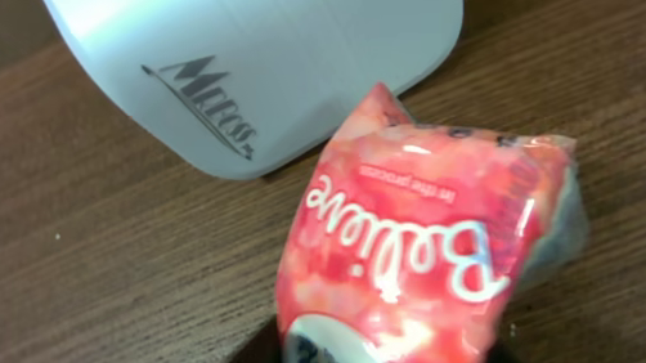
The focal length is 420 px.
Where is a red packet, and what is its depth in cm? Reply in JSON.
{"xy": [440, 219], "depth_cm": 6.8}
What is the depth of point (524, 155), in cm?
6.9
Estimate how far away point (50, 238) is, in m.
0.152
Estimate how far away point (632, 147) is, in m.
0.112
